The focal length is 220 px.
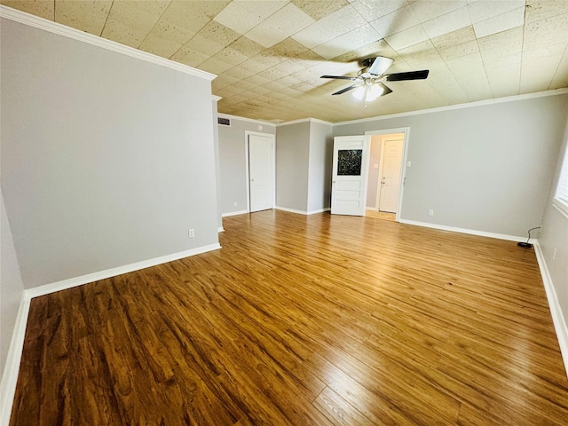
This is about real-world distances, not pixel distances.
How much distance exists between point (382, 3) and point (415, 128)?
3797mm

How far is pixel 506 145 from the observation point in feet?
12.6

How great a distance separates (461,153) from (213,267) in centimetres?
493

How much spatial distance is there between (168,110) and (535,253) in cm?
558

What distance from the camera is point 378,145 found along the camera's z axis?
257 inches

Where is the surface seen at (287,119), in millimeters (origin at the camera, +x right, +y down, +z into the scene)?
(80, -2413, 5738)

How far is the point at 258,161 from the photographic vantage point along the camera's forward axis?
6145mm

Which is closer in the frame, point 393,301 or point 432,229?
point 393,301

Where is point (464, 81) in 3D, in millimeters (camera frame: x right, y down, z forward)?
(2524, -1842, 3111)

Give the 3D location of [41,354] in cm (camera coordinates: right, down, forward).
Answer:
(-166, 97, 152)

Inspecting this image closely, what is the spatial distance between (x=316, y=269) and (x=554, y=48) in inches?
130

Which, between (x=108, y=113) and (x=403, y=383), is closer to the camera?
(x=403, y=383)

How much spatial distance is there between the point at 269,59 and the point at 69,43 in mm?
1909

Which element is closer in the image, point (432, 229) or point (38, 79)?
point (38, 79)

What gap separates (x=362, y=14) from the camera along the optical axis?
70.6 inches

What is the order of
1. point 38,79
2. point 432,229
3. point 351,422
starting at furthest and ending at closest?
point 432,229
point 38,79
point 351,422

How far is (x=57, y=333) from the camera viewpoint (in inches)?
67.7

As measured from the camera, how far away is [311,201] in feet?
19.9

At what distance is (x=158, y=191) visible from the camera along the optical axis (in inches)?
110

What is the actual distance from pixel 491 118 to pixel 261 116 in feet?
14.9

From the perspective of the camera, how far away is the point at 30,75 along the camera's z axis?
6.42 feet

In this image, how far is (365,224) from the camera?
16.8 feet

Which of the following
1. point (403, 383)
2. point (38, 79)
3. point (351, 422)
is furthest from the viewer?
point (38, 79)
